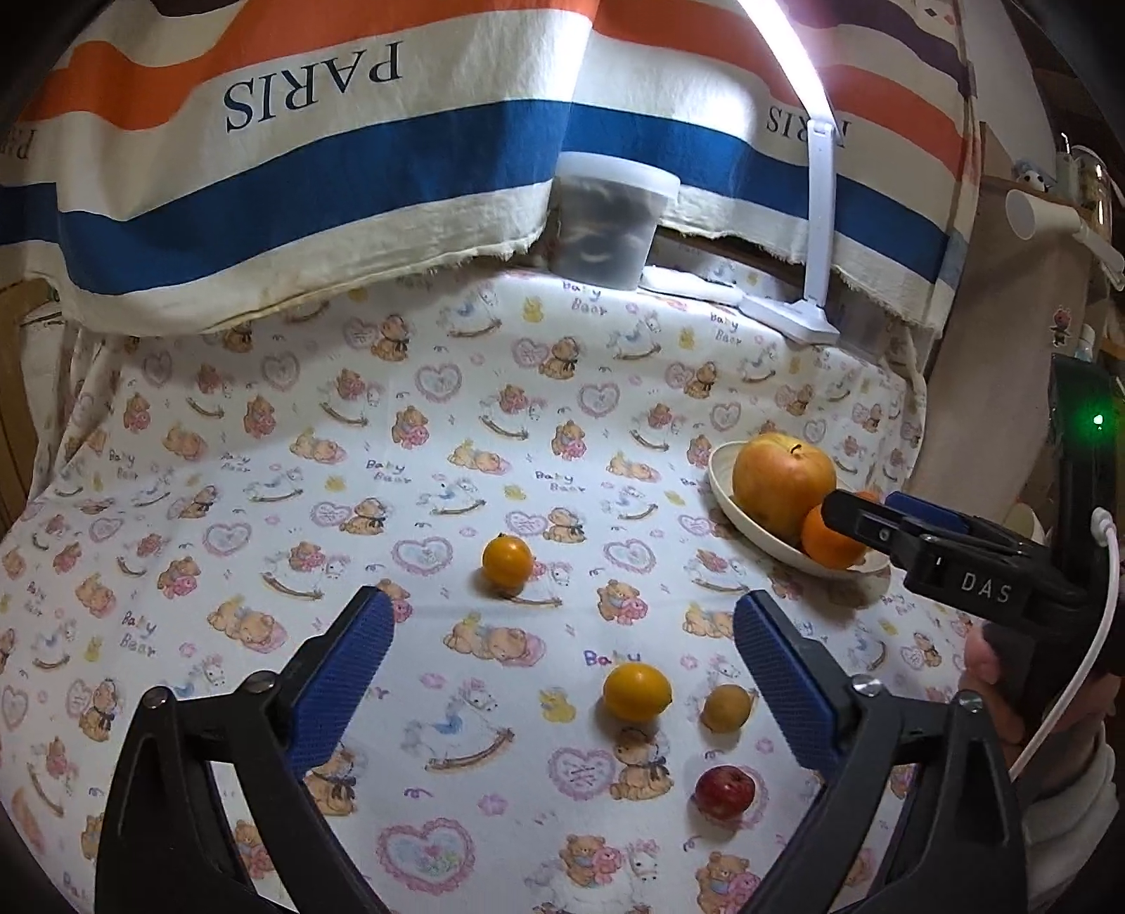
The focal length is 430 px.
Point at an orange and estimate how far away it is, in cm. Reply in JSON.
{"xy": [505, 560], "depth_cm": 22.5}
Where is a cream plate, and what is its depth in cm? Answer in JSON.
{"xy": [759, 541], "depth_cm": 28.9}
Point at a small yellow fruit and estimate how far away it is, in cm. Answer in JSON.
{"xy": [634, 690], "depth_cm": 16.6}
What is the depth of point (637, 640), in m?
0.22
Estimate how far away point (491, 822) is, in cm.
12.3
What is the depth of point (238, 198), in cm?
17.4
